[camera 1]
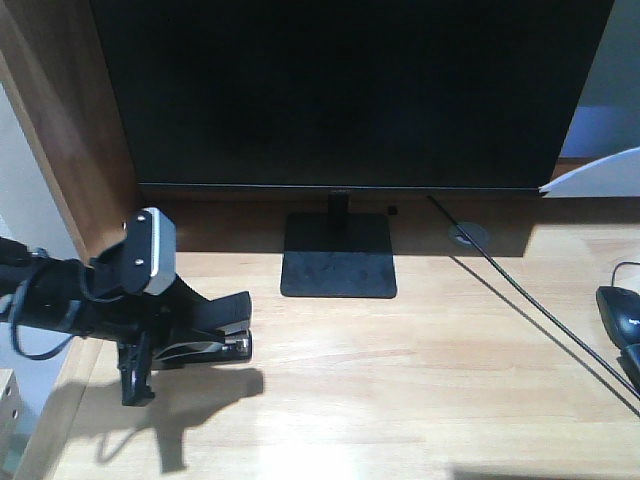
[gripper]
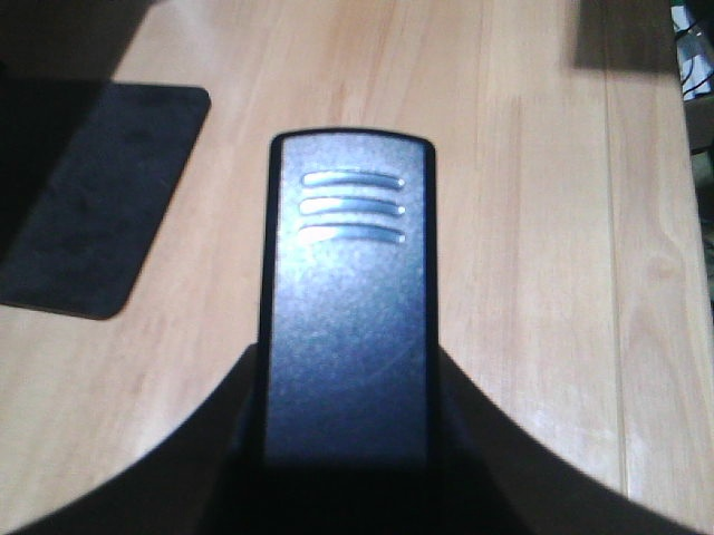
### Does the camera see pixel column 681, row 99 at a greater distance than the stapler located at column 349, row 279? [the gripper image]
Yes.

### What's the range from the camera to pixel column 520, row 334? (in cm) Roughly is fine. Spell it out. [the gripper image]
Twenty-seven centimetres.

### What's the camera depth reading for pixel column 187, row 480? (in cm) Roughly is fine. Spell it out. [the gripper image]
Six centimetres.

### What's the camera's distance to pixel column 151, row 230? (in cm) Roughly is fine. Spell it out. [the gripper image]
Thirty-four centimetres.

